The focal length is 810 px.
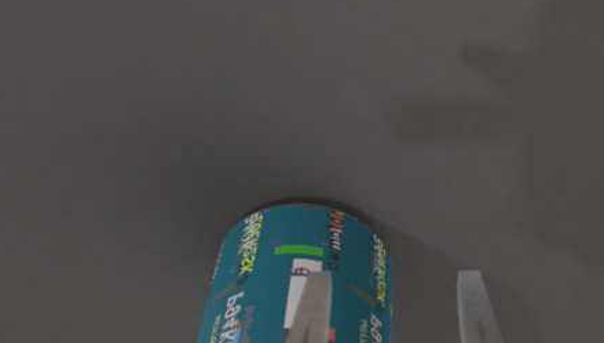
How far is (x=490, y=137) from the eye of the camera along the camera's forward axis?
0.719ft

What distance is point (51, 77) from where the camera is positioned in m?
0.22

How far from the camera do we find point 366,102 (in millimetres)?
216

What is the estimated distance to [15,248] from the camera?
0.855ft

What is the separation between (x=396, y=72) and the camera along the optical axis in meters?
0.21

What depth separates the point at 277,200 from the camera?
0.24m

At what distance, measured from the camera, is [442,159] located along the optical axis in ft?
0.74

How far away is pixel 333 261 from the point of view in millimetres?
217
